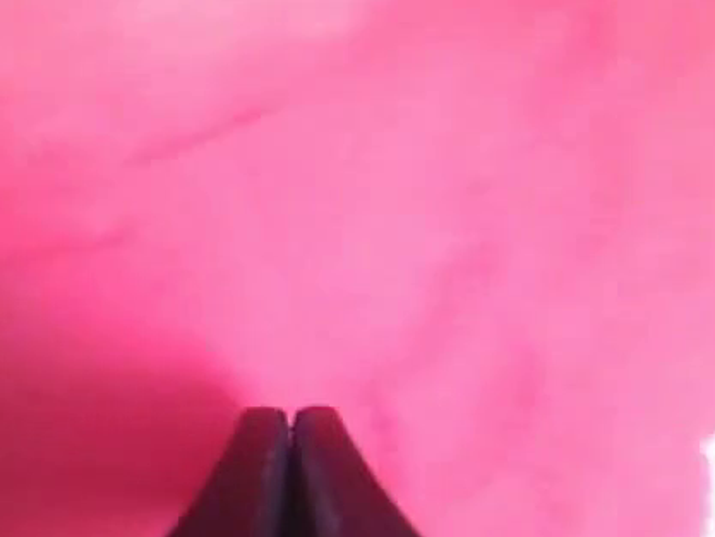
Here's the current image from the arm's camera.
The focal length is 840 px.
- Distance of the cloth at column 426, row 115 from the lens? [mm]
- The camera is 148 mm from the cloth at column 426, row 115.
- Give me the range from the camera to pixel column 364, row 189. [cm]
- 14.5 cm from the camera.
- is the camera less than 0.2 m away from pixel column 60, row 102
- Yes.
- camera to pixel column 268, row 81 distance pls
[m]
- About 0.146 m from the camera.
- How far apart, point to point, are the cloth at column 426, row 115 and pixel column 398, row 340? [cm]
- Close to 3.9 cm.
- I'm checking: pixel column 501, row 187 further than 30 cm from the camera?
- No.
